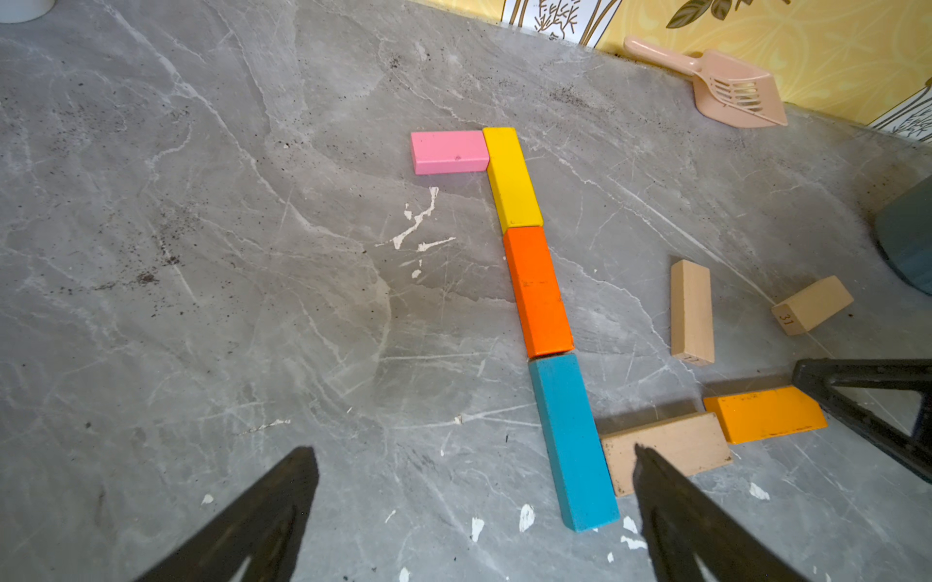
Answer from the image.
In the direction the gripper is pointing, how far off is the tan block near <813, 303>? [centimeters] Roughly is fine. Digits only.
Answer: 17
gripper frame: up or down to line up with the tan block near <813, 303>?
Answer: down
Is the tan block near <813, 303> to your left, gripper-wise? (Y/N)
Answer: N
